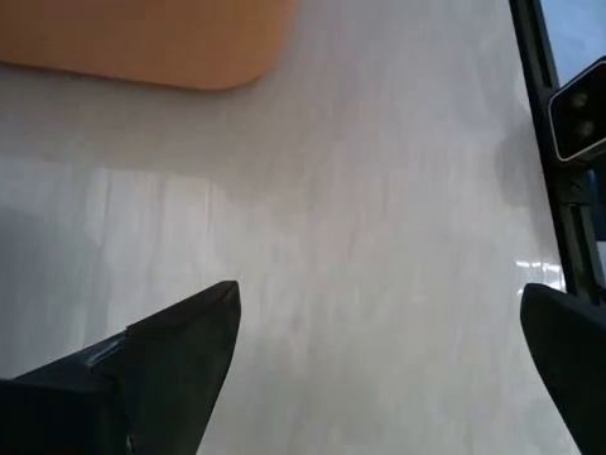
I want to know how far the spot at (356,305) is from the camera.
Answer:
approx. 20.5 centimetres
Please tell me the depth of the spot at (301,435) as seen from the camera.
Answer:
approx. 18.3 centimetres
Estimate depth: the spot at (313,398).
Answer:
approx. 18.9 centimetres
